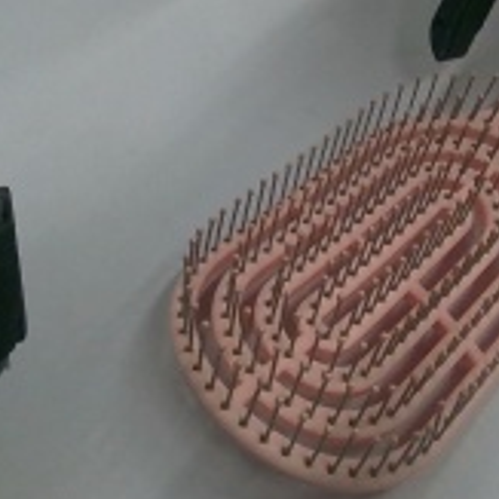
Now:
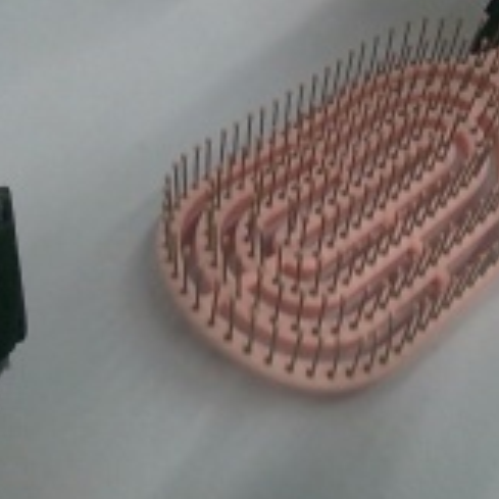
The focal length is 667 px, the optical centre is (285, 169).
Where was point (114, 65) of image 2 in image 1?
[104, 69]
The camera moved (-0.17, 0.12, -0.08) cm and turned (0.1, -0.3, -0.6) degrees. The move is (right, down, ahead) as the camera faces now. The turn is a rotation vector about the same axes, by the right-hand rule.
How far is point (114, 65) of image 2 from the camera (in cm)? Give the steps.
In image 1: (104, 69)
Lens distortion: small
Without the rotation = (104, 69) rotated by (-0.1, 0.3, 0.6) degrees = (109, 68)
Disparity in x = 109 - 114 = -5 px, too small to triangulate
Depth ≈ 21.8 cm
